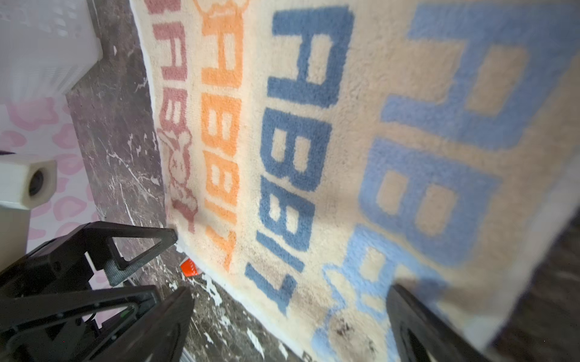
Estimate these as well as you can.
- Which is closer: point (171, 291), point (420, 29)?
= point (420, 29)
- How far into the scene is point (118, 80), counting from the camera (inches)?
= 10.0
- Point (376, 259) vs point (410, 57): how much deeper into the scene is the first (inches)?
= 0.9
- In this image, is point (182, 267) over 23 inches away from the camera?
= nope
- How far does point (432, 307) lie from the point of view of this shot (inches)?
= 3.4
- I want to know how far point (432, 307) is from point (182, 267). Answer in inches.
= 9.5
